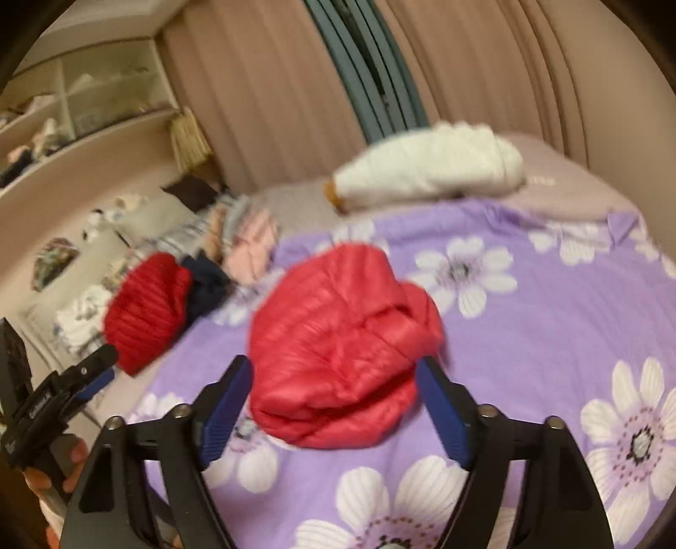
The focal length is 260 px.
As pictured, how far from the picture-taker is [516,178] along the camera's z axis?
468mm

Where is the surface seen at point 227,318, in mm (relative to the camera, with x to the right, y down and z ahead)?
(-281, 73, 620)

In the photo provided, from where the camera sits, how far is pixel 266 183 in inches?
57.07

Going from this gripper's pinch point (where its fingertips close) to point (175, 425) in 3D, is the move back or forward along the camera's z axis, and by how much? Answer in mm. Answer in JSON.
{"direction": "back", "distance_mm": 67}

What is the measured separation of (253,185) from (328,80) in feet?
2.576

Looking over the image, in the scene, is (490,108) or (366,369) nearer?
(366,369)

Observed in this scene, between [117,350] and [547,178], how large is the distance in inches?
48.17

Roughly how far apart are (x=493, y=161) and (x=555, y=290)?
35.2 centimetres

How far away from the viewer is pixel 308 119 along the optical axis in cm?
114.3

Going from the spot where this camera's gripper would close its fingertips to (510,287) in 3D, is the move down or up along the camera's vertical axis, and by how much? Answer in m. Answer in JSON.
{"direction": "up", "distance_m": 0.040}

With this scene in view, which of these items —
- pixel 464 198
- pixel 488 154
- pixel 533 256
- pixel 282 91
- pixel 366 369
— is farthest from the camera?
pixel 282 91

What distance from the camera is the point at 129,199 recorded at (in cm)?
100.3

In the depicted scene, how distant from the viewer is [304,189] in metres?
1.214

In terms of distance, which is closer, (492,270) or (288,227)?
(492,270)

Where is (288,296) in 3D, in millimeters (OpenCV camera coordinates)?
(-52, 7, 270)

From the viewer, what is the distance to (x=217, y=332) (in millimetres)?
585

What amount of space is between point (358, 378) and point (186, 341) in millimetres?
593

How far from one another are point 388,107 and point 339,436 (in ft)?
4.270

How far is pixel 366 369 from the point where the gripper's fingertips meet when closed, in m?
0.064

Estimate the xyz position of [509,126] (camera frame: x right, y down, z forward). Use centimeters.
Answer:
(81.1, -77.7, 85.2)

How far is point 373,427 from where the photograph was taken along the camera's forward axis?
191mm

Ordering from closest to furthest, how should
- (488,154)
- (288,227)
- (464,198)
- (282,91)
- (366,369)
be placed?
(366,369) → (488,154) → (464,198) → (288,227) → (282,91)

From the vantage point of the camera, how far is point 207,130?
1.274m

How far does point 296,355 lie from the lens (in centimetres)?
20.5

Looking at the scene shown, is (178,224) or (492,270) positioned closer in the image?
(492,270)

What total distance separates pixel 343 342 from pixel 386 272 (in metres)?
0.087

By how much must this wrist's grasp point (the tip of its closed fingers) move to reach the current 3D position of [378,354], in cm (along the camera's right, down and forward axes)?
(2.9, 1.2, 6.1)
